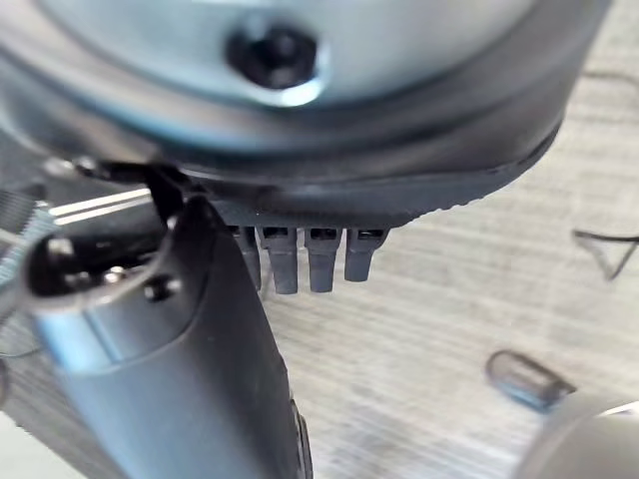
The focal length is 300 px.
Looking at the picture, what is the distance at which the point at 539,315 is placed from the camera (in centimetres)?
54.2

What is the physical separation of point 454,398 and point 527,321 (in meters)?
0.200

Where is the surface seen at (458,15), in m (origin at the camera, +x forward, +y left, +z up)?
(0.043, -0.020, 0.034)

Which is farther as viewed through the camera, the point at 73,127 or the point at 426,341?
the point at 426,341

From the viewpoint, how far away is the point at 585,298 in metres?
0.524

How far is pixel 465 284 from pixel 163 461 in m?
0.606

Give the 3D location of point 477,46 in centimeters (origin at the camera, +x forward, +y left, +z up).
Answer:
(4.6, -2.4, 3.1)

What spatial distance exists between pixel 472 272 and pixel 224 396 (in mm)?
600

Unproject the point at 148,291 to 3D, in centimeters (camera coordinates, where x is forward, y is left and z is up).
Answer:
(4.7, 2.7, -0.6)

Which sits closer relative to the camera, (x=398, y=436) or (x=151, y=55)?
(x=151, y=55)

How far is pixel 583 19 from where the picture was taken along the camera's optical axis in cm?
4.7

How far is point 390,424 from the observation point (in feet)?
2.044

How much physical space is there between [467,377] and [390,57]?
656mm

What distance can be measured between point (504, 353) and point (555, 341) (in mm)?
86

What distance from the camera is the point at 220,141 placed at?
0.055 meters

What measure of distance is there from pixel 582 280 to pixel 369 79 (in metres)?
0.662

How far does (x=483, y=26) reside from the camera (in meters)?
0.043

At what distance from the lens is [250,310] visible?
6.8cm

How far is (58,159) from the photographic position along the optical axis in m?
0.051

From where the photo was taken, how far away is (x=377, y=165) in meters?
0.062

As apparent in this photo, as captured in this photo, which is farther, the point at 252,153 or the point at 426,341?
the point at 426,341
